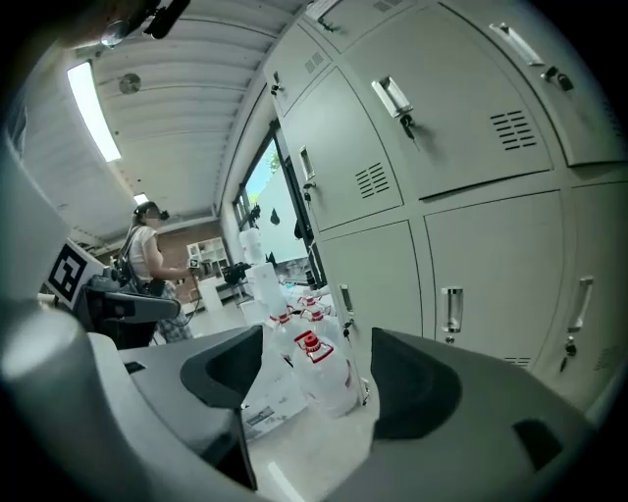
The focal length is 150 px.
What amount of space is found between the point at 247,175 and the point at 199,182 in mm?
1099

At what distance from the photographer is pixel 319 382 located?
548 millimetres

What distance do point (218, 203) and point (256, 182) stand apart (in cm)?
179.3

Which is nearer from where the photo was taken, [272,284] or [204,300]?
[272,284]

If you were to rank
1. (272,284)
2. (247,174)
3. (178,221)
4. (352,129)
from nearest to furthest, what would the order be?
(352,129), (272,284), (247,174), (178,221)

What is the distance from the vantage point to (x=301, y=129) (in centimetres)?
38.3

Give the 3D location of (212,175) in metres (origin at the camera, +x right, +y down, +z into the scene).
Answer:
(-1.980, -1.580, 2.382)

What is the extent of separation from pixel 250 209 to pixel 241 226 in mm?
762

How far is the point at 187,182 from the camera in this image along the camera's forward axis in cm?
221.8

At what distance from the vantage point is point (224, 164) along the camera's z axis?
85.92 inches

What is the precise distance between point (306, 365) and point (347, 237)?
58.8 cm

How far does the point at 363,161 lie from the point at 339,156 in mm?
72

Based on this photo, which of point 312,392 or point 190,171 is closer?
point 312,392

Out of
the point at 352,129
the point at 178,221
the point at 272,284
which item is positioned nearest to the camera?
the point at 352,129

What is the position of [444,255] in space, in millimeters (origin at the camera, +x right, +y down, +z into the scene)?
(243, 1, 221)

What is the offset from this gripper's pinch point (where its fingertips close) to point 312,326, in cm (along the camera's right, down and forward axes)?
(0.6, 39.6, 77.0)

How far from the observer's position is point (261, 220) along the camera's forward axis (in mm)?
2477

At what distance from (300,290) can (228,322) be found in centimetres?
187.5

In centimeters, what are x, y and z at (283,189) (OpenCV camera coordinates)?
(-37.5, -82.4, 175.6)

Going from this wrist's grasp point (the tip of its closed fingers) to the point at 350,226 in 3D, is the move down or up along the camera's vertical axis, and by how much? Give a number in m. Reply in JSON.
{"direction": "up", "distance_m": 0.124}

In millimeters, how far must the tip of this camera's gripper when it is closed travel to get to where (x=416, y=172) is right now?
305

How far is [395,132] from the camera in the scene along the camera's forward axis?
0.708 ft

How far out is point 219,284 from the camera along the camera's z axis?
11.702ft

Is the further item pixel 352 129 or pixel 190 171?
pixel 190 171

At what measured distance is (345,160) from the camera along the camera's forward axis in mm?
317

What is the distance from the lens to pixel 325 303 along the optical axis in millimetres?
1282

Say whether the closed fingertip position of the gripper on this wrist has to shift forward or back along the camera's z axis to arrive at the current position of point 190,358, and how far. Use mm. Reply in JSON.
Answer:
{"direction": "back", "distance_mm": 67}
